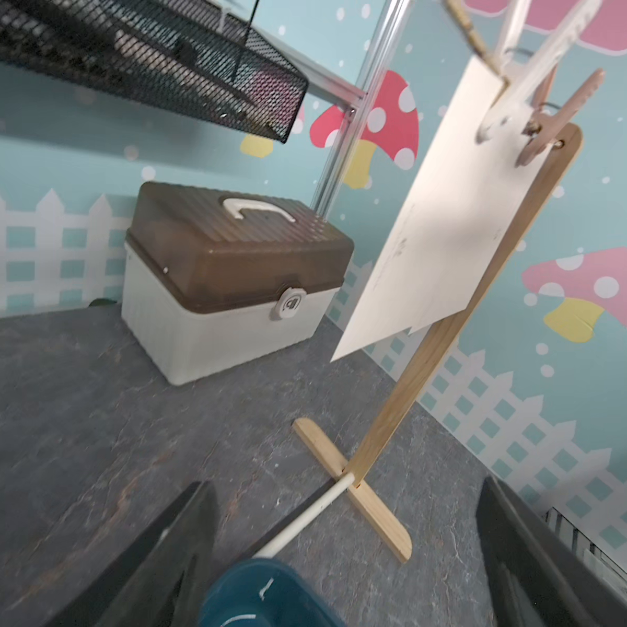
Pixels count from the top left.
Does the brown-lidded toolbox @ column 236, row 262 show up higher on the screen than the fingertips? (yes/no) Yes.
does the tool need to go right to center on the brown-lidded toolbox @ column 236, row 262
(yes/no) No.
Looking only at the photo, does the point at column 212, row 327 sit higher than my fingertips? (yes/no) Yes.
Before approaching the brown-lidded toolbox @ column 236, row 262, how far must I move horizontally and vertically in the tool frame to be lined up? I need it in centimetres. 13.4 centimetres left, then 6.6 centimetres down.
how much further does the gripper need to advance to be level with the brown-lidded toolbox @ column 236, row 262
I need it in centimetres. 35.1 centimetres.
